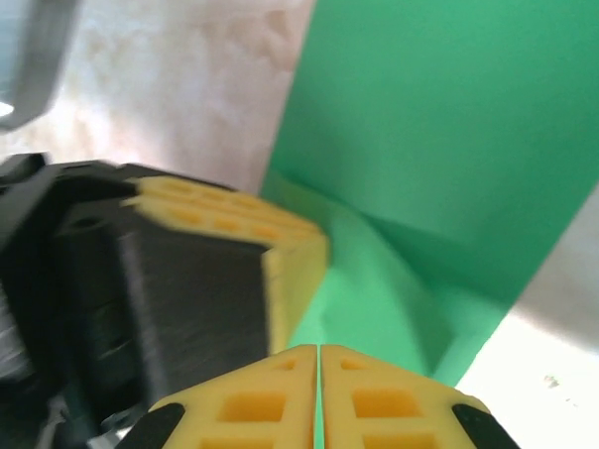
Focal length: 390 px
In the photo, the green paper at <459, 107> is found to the right of the gripper.
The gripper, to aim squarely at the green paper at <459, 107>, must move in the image up.
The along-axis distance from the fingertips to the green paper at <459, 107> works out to 3.7cm.
